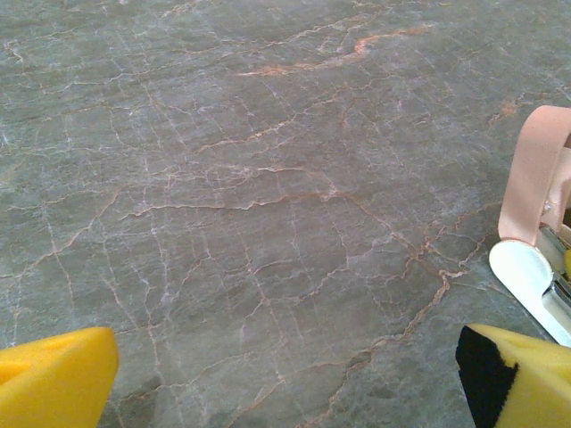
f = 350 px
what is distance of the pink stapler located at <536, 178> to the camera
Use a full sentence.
The image puts the pink stapler located at <536, 178> at a depth of 13.8 cm.

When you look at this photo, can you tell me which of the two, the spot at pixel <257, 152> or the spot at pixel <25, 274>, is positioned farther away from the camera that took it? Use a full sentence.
Measured from the camera, the farther of the spot at pixel <257, 152> and the spot at pixel <25, 274> is the spot at pixel <257, 152>.

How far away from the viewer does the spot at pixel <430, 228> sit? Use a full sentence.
In this image, the depth of the spot at pixel <430, 228> is roughly 17.7 cm.

